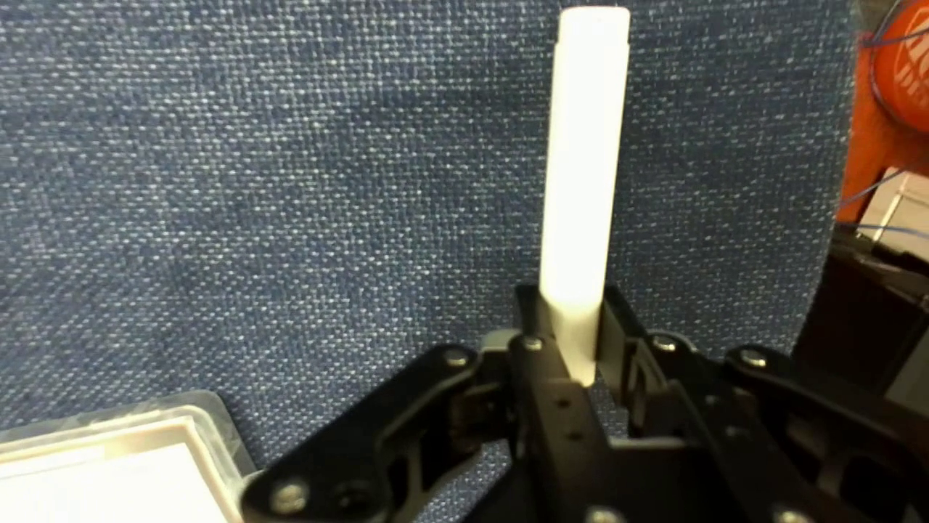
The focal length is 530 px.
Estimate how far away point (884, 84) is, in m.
0.85
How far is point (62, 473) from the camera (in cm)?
22.2
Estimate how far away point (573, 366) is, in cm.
16.1
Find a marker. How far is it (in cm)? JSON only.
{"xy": [586, 160], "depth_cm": 14.1}
